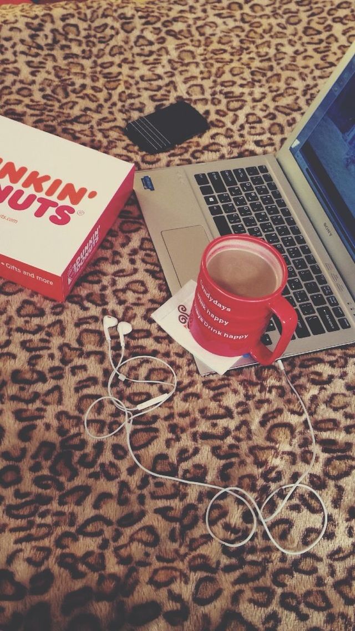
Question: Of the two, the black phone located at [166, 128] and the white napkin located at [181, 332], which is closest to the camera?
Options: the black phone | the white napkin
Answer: the white napkin

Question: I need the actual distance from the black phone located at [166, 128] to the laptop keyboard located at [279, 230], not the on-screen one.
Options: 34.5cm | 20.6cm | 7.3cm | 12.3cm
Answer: 20.6cm

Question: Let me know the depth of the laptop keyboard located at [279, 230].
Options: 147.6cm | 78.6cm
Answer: 78.6cm

